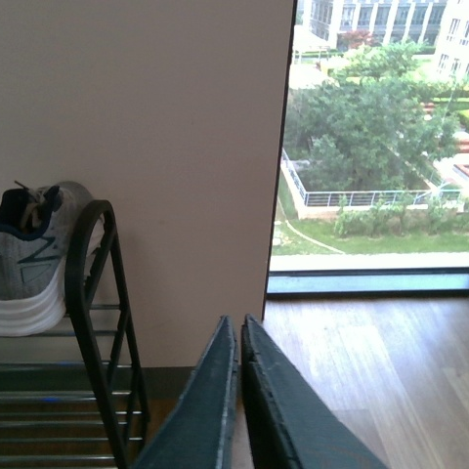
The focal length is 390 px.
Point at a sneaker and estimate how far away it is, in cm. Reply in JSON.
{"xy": [21, 253], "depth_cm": 35.6}
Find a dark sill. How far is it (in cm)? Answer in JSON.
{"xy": [330, 283], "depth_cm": 119.0}
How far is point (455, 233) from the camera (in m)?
1.168
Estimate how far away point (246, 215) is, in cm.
61.8
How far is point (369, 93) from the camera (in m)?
0.905
